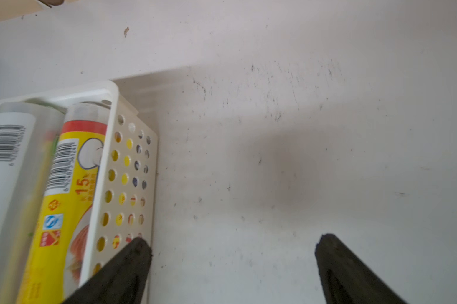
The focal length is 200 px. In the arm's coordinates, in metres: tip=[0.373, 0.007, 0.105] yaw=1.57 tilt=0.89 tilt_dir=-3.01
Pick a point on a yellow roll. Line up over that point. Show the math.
Yellow roll: pixel (70, 196)
Spot straight below the gripper: (244, 242)
Error right in the image ≈ -0.125 m
Error up in the image ≈ 0.029 m
Image right, in the arm's axes = (cos(yaw), sin(yaw)) = (cos(1.57), sin(1.57)) = (0.001, 1.000)
Image up, in the arm's axes = (-sin(yaw), cos(yaw)) = (-1.000, 0.001)
Move = error right · image right + error up · image up = -0.125 · (0.001, 1.000) + 0.029 · (-1.000, 0.001) = (-0.029, -0.125) m
New position = tip + move = (0.373, 0.007) + (-0.029, -0.125) = (0.344, -0.118) m
Distance to move = √((-0.029)² + (-0.125)²) = 0.128 m
Lined up to begin with (within 0.02 m)? 0.128 ≥ 0.02, so no
